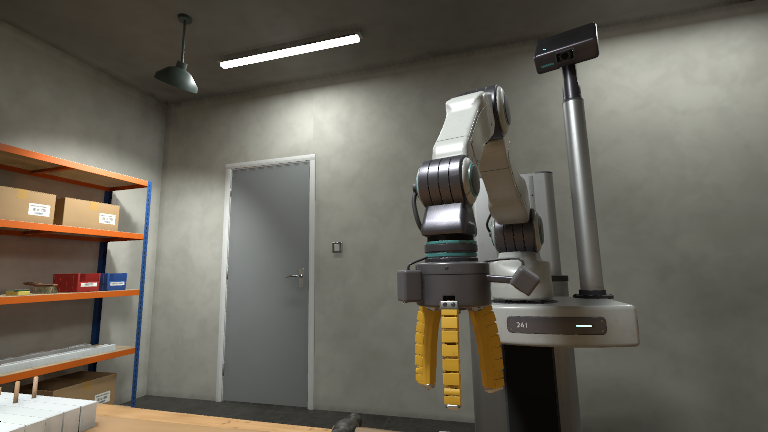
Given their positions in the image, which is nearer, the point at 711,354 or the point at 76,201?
the point at 711,354

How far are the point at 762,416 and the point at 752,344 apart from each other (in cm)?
39.9

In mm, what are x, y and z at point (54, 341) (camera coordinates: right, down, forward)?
(-2357, 898, 2657)

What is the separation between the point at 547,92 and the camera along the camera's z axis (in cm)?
272.5

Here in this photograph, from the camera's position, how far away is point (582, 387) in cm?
240.4

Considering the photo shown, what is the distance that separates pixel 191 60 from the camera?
2981 mm

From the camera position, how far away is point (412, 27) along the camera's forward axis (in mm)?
2637

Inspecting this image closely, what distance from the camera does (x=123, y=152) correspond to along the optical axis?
3256mm

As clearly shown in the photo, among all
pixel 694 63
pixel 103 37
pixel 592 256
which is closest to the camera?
pixel 592 256

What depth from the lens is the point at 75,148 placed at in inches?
113.19

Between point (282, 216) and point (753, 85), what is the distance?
344.2cm

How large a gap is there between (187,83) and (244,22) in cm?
58.2

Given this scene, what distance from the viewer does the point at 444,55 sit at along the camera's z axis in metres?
2.987

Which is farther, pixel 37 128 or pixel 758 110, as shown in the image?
pixel 37 128

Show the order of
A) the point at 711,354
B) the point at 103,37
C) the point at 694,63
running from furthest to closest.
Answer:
the point at 103,37 → the point at 694,63 → the point at 711,354

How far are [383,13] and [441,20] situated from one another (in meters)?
0.410

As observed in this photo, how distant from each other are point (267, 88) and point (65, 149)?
1.615 m

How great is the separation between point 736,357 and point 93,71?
498.7cm

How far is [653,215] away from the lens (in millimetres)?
2429

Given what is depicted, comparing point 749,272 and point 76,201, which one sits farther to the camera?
point 76,201

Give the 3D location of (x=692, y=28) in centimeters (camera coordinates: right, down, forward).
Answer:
(209.3, -127.2, 252.0)

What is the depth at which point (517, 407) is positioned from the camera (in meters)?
0.984

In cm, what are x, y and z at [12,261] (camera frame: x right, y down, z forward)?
(-245.3, 30.0, 245.3)
